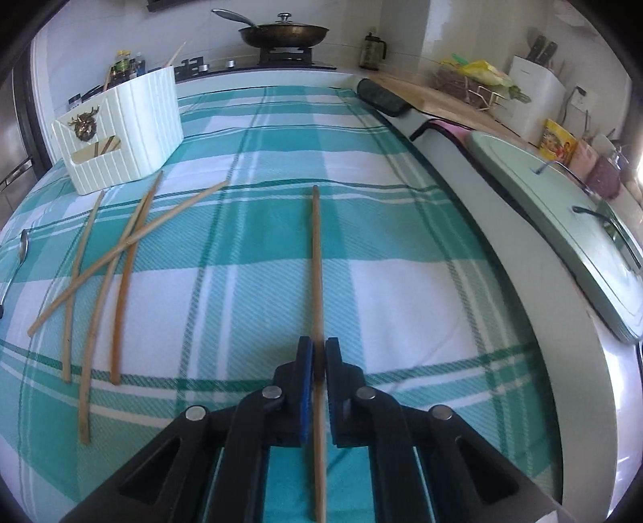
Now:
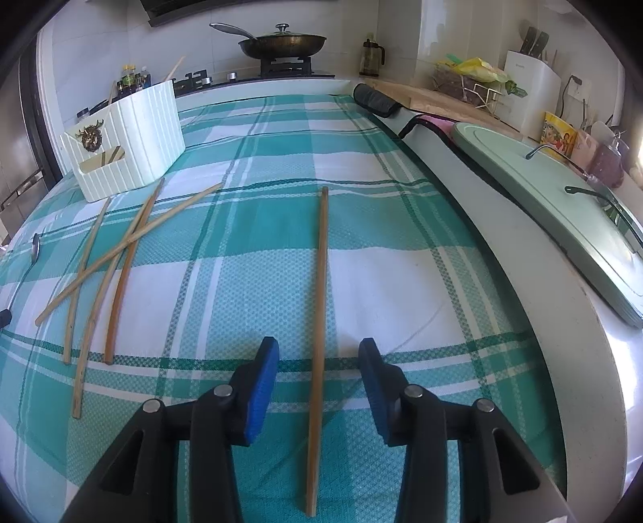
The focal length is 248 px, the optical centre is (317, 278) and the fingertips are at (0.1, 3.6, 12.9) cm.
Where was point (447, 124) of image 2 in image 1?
[461, 132]
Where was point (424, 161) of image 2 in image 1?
[435, 166]
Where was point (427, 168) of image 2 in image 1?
[437, 173]
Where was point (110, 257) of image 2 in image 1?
[108, 260]
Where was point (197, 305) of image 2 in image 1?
[213, 320]
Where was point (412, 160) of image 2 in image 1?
[422, 164]
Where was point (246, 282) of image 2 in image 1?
[265, 295]
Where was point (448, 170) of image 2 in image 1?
[460, 178]
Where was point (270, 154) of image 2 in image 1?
[276, 149]
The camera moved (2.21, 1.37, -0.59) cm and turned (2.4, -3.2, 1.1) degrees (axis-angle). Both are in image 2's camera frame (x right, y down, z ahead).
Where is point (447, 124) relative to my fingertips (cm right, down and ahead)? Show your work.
In image 1: (461, 132)
Lens distortion: too large to triangulate
Depth ~ 20.3 cm
Right of the camera ~ 14.1 cm
Down from the camera ~ -16.6 cm
From the fingertips = (right, down, depth) - fingertips = (14.1, -16.6, 20.3) - (0.1, 3.6, 12.9) = (14.0, -20.2, 7.4) cm
Would closing now pinch that exact spot? no
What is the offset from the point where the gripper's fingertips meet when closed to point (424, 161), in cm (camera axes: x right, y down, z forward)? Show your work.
In image 1: (435, 166)
Lens distortion: too large to triangulate
Depth ~ 23.8 cm
Right of the camera ~ 12.1 cm
Down from the camera ~ -13.2 cm
From the fingertips = (right, down, depth) - fingertips = (12.1, -13.2, 23.8) - (0.1, 3.6, 12.9) = (12.0, -16.8, 10.9) cm
Would closing now pinch that exact spot? no
